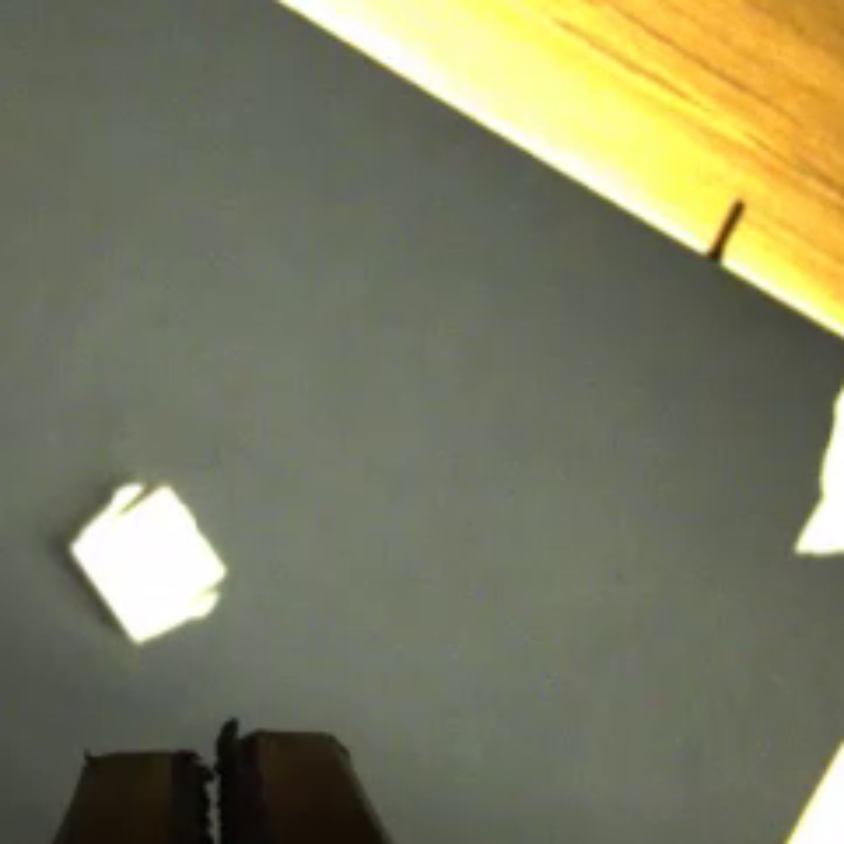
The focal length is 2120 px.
Query: Ignore everything else; how wide is the terminal (cm)? Leave out the unit.
Result: 2.3
